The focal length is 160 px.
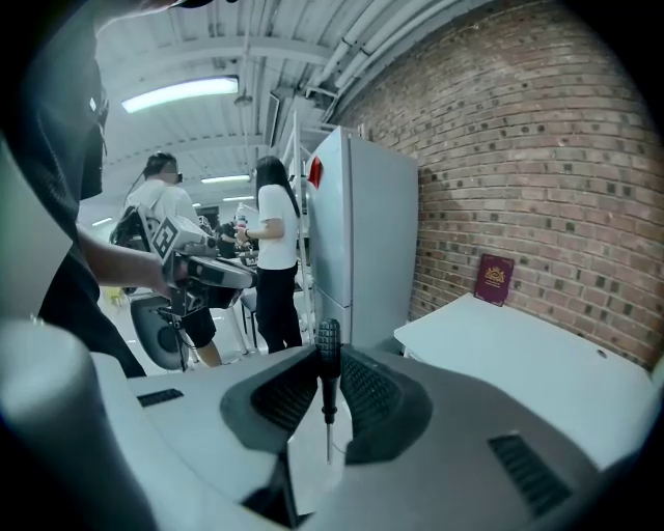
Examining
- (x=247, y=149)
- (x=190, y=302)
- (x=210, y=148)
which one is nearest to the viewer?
(x=190, y=302)

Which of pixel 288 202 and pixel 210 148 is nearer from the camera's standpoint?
pixel 288 202

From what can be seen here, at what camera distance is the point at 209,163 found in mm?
2729

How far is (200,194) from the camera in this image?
131.37 inches

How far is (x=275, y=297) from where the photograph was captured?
968mm

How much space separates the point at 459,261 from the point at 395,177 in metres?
0.58

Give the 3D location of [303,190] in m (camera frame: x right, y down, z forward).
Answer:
(-0.196, -0.562, 1.106)

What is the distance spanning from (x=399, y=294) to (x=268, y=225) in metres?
0.89

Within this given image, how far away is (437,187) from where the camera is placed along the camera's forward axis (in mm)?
773

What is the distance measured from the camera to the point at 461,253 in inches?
28.04

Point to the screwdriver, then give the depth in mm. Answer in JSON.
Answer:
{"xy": [329, 337], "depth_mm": 106}

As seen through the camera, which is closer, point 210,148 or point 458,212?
point 458,212

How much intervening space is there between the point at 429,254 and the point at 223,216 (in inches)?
186.89

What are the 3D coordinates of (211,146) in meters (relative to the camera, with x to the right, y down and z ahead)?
(-2.092, -2.093, 1.981)

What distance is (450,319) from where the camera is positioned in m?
0.50

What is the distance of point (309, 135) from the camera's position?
3.390 feet

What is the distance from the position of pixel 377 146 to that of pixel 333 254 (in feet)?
1.94

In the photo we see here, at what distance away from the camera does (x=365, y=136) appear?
1199 mm
